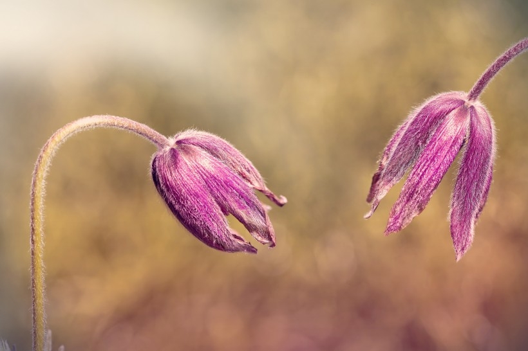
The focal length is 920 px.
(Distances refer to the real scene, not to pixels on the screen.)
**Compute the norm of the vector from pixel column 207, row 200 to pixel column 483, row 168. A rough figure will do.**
5 centimetres.

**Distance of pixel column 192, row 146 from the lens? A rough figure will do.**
17 centimetres.

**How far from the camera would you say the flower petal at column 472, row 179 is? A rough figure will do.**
17 centimetres.

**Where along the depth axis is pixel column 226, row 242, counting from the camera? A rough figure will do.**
17 centimetres.

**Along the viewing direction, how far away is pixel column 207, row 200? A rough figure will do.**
17 centimetres.

